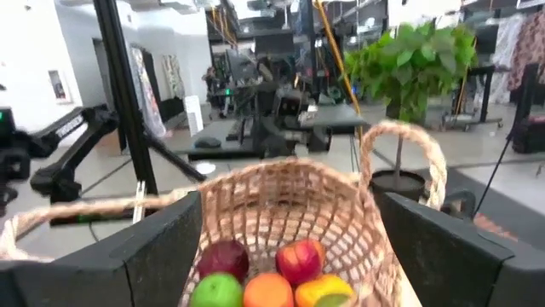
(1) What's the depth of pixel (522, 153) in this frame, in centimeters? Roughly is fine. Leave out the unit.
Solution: 312
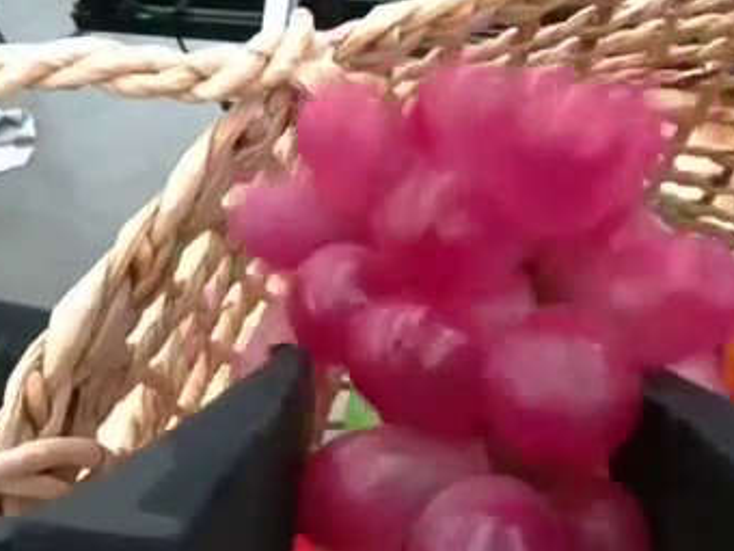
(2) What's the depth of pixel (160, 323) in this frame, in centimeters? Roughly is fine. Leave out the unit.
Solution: 17
